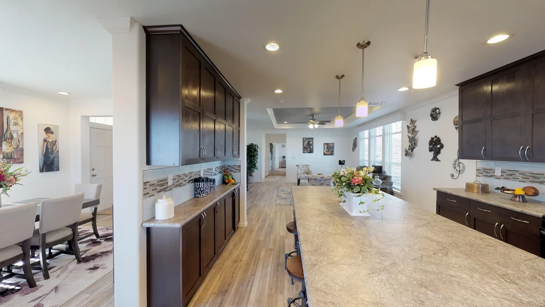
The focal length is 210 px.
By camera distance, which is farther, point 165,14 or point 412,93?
point 412,93

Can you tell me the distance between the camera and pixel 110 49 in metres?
2.15

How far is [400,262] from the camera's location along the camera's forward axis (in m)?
1.06

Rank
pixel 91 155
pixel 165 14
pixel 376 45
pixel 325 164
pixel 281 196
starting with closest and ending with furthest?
pixel 165 14 → pixel 376 45 → pixel 91 155 → pixel 281 196 → pixel 325 164

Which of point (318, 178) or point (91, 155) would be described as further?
point (318, 178)

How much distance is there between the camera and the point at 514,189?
2.67m

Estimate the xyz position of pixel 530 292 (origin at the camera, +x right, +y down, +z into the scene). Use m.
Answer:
(1.02, 0.55, 0.83)

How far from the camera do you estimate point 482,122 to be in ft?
9.38

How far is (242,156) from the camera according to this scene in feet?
13.4

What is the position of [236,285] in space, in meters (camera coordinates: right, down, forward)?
(-0.39, 1.45, 2.29)

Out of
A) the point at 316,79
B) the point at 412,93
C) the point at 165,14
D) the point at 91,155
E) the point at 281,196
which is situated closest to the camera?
the point at 165,14

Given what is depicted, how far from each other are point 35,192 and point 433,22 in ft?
20.1

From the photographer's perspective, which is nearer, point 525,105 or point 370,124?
point 525,105

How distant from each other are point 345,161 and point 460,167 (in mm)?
5903

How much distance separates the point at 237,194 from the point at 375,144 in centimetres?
537

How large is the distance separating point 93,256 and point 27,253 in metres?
0.85

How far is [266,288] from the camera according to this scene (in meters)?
2.24

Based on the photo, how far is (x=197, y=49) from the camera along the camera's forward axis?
203cm

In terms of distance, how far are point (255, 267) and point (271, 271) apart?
226 millimetres

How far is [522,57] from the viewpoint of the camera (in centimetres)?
224

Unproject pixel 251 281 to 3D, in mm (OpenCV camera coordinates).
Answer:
(-232, 1450, 2371)

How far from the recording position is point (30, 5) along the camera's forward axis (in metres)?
1.46

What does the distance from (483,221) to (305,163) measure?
7155mm
